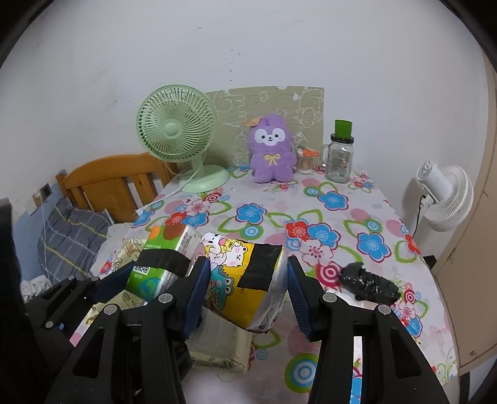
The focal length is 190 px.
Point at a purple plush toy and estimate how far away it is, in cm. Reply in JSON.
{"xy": [273, 160], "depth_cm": 53.4}
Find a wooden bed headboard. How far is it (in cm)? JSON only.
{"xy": [99, 183], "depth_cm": 77.0}
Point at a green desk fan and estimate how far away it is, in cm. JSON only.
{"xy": [175, 119], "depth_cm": 39.8}
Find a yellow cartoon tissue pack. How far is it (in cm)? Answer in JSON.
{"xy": [247, 288], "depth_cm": 10.0}
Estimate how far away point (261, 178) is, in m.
0.559
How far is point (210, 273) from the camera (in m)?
0.115
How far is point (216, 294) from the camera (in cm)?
10.8
